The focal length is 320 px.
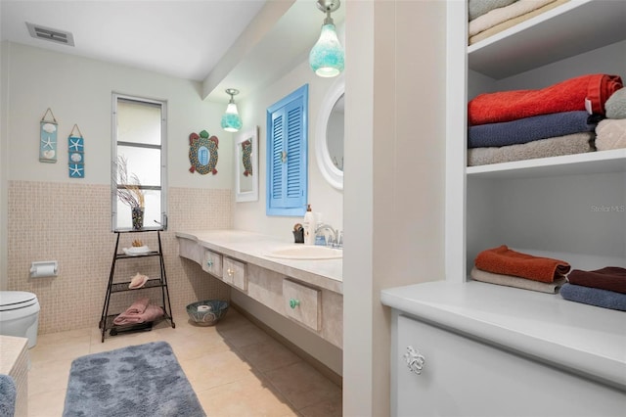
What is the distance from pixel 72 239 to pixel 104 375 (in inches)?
57.3

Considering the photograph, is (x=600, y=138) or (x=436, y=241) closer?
(x=600, y=138)

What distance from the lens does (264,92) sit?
3.01 metres

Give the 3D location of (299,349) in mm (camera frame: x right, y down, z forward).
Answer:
(-100, 1069, 2410)

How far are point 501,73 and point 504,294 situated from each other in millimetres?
748

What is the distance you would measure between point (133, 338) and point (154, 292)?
63 cm

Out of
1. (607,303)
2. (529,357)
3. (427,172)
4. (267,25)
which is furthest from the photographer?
(267,25)

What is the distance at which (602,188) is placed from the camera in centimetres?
88

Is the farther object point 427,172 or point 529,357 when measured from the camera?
point 427,172

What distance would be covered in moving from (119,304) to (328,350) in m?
2.26

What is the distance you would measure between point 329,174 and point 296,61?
1.03 meters

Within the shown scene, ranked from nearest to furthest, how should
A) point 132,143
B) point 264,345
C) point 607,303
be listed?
point 607,303 → point 264,345 → point 132,143

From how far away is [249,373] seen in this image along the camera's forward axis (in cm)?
217

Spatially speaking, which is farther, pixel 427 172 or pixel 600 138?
pixel 427 172

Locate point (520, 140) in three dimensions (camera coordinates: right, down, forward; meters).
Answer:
(0.57, -0.19, 0.87)

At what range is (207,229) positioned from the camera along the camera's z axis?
141 inches

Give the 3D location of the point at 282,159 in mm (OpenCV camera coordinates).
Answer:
(-255, -409, 2641)

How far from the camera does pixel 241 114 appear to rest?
11.5 feet

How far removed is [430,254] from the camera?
0.97 m

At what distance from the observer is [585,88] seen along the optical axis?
2.47ft

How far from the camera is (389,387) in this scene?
86 centimetres

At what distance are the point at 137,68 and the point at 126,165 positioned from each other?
988 millimetres

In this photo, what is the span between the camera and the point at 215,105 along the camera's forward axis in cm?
363
